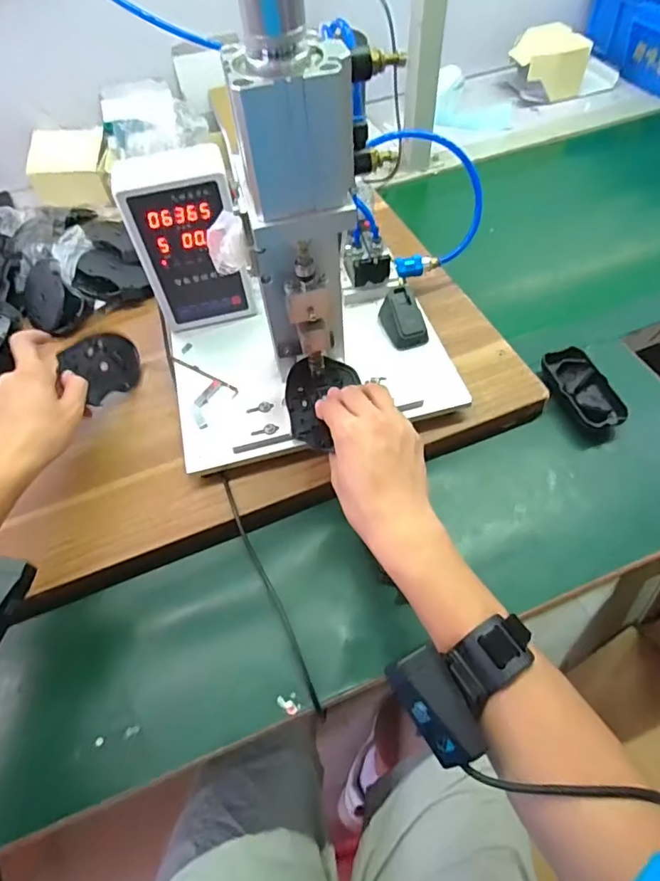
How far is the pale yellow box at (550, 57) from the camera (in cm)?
98.1
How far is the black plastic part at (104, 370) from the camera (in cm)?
58.6
